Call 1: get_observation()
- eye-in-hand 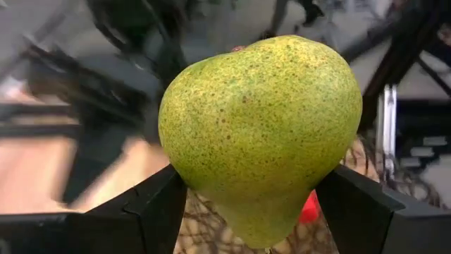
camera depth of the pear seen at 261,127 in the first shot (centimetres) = 7.2
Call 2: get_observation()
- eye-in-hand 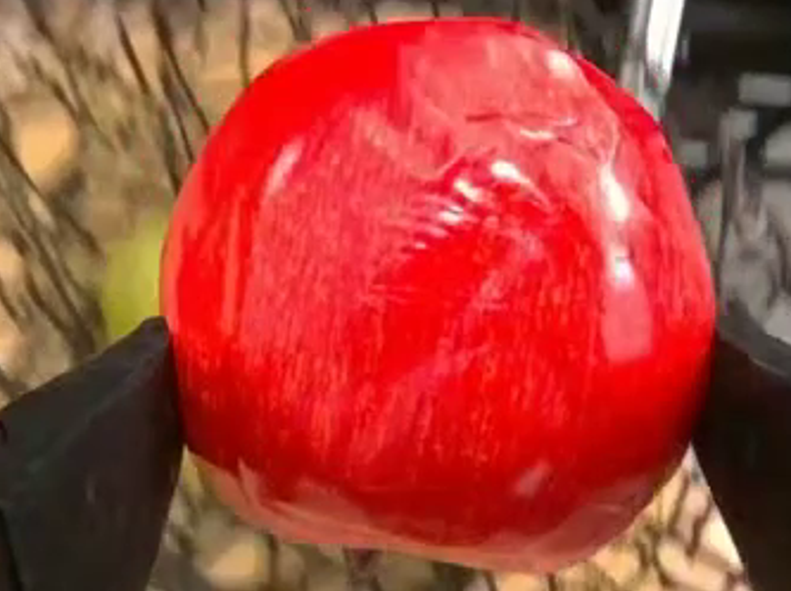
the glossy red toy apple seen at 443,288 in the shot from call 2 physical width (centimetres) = 6.9
